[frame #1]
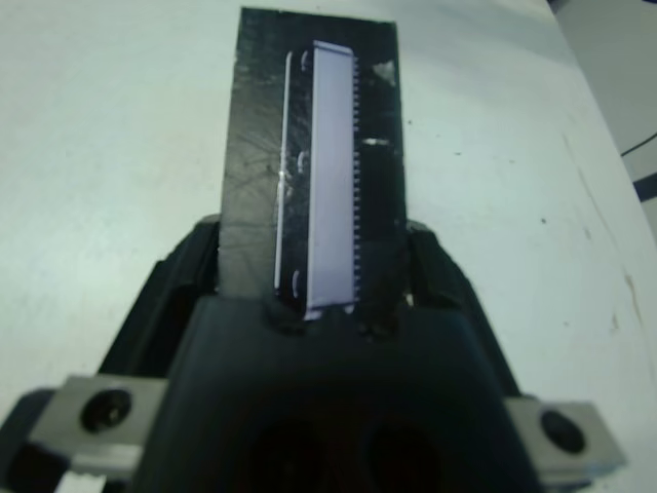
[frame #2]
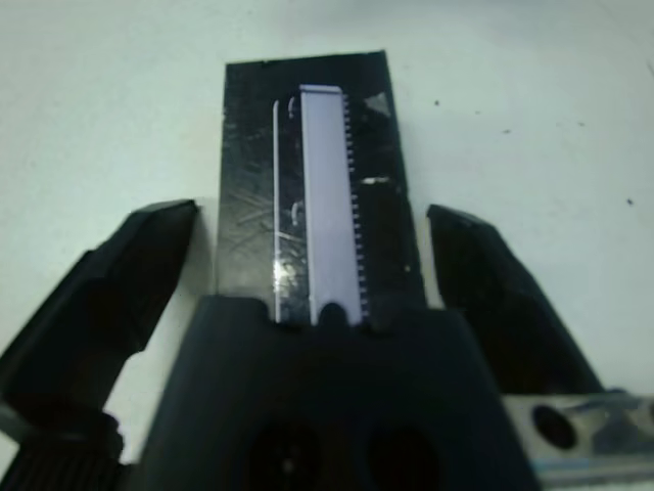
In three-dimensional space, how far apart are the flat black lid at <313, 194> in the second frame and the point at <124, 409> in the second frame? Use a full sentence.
Measured in 3D, the distance from the flat black lid at <313, 194> in the second frame to the point at <124, 409> in the second frame is 8.9cm.
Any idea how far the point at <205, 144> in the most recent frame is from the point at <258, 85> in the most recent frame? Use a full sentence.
The point at <258, 85> in the most recent frame lies at a distance from the point at <205, 144> in the most recent frame of about 3.0cm.
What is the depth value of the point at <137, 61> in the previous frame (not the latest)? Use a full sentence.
The point at <137, 61> in the previous frame (not the latest) is at a depth of 13.0cm.
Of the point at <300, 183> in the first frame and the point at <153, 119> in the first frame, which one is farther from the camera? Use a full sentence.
Of the point at <153, 119> in the first frame and the point at <300, 183> in the first frame, the one farther from the camera is the point at <153, 119> in the first frame.
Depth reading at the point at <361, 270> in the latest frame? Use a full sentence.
The distance from the camera to the point at <361, 270> in the latest frame is 8.4cm.
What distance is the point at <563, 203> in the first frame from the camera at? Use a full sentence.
The distance from the camera to the point at <563, 203> in the first frame is 17.4cm.
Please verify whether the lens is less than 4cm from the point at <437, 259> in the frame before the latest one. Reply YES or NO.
NO.
